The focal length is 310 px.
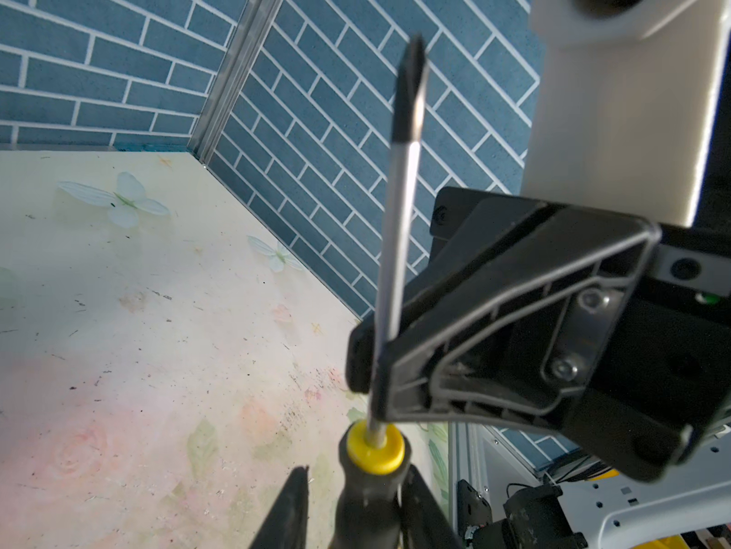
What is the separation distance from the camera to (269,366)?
1.261 ft

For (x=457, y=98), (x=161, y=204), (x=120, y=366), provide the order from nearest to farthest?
(x=120, y=366)
(x=161, y=204)
(x=457, y=98)

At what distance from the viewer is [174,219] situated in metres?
0.441

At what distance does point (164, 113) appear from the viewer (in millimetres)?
512

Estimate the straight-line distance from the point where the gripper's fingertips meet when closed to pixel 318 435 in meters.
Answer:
0.311

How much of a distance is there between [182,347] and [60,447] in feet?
0.401

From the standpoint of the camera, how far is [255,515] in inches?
10.48

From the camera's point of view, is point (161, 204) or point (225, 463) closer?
point (225, 463)

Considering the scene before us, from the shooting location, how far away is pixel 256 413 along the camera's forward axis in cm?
33.2

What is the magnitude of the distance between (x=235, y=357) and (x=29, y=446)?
17.8 cm

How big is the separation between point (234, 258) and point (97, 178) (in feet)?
0.633

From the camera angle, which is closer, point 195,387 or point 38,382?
point 38,382

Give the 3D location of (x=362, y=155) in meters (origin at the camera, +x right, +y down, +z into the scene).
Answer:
(-0.007, -0.202, 0.573)

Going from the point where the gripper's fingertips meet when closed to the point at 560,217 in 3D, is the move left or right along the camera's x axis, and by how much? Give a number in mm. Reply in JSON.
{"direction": "right", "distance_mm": 58}

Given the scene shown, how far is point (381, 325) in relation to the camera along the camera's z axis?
0.250ft

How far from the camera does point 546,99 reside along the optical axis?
0.347 feet

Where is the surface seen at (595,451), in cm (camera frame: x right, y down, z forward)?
(6.6, 4.8, 8.9)

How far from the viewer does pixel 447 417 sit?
0.082 metres

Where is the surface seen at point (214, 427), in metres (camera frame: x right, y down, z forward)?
(-0.150, 0.142, 0.292)

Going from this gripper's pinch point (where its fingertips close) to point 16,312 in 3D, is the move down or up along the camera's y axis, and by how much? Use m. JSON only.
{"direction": "up", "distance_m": 0.026}

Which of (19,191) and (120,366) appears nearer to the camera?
(120,366)

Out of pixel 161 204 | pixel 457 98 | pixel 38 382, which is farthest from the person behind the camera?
pixel 457 98

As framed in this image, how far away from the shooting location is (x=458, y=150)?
53.8cm

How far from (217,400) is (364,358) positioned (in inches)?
11.56

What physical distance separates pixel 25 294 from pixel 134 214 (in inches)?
6.49

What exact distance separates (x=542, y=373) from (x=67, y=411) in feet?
1.070

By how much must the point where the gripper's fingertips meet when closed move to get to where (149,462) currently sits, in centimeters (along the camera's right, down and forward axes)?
(-17.6, 9.0, 15.0)
